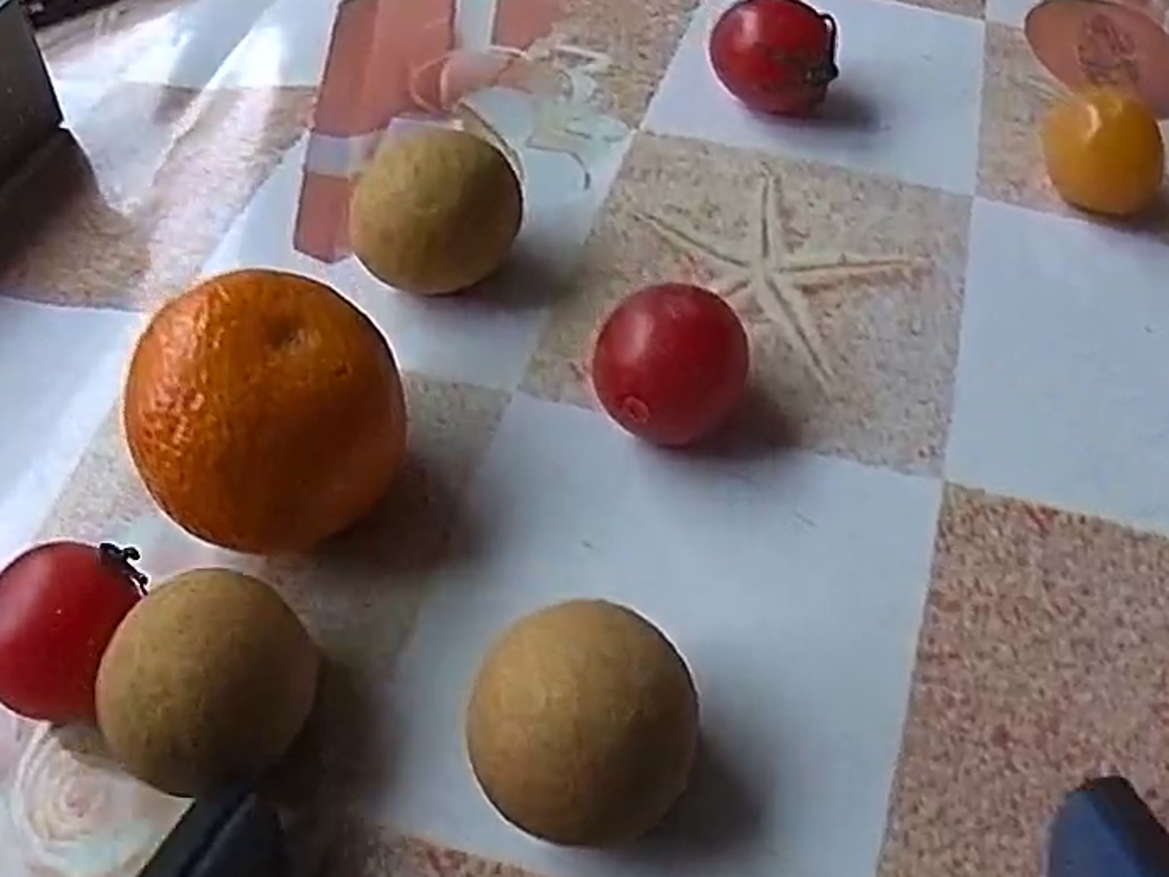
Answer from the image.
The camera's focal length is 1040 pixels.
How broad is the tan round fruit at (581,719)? About 24 mm, judging by the image.
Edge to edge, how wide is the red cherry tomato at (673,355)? The red cherry tomato at (673,355): about 21 mm.
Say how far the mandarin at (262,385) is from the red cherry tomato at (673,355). 52 mm or so.
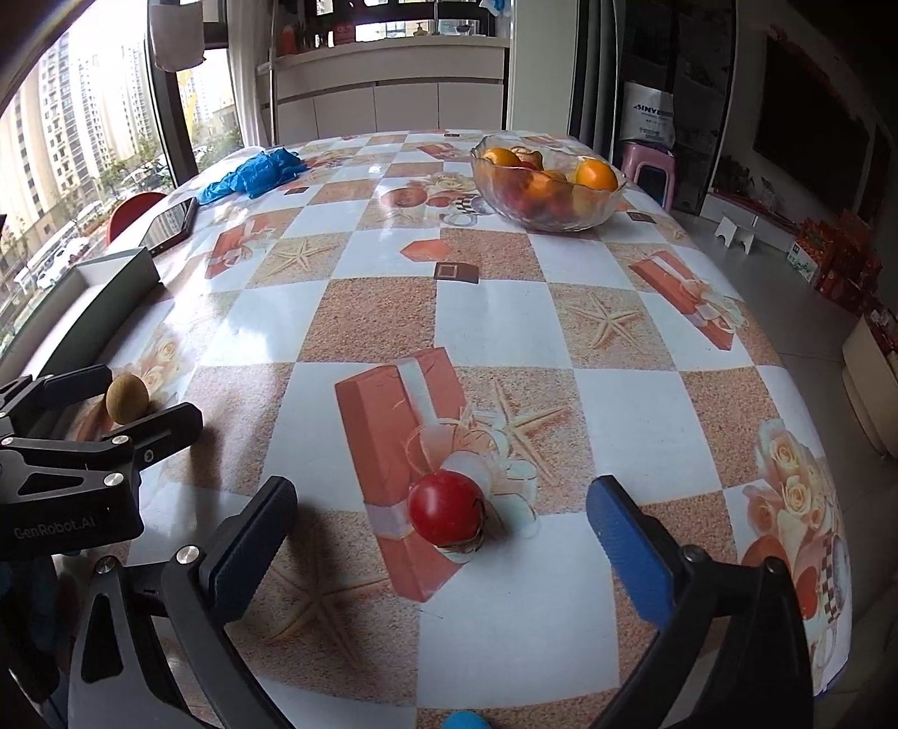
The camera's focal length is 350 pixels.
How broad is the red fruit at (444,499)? About 22 mm, judging by the image.
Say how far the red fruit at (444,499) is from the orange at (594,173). 249 mm or so.
